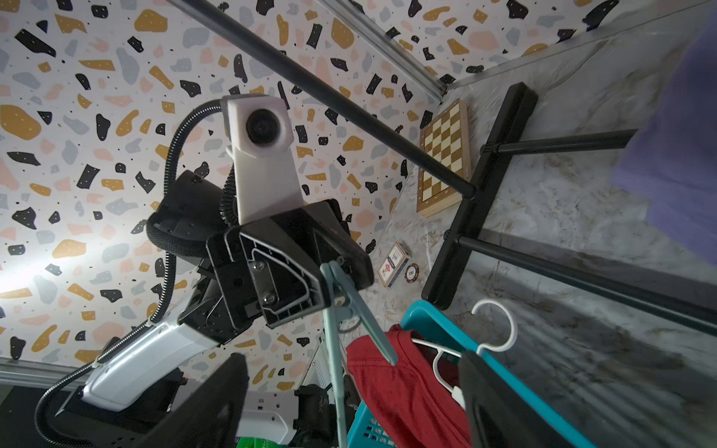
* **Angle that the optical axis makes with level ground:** 24°
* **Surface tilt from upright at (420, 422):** 73°
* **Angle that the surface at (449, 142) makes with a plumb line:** 89°
